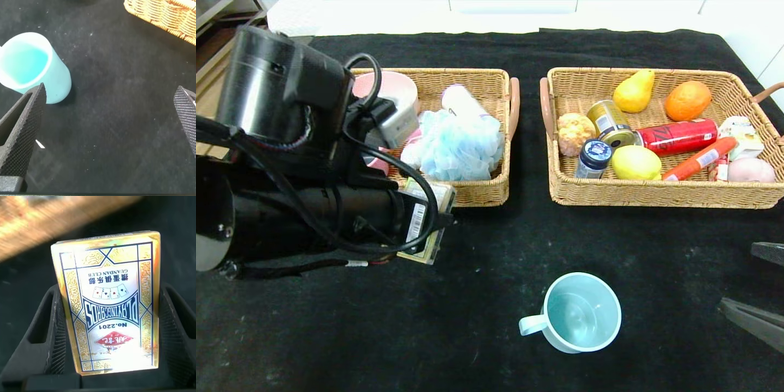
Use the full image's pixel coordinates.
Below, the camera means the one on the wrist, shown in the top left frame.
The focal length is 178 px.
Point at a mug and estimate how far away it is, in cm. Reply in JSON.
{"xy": [30, 64], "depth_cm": 26.2}
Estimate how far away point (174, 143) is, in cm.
23.7
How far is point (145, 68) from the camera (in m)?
0.279
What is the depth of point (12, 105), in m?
0.312
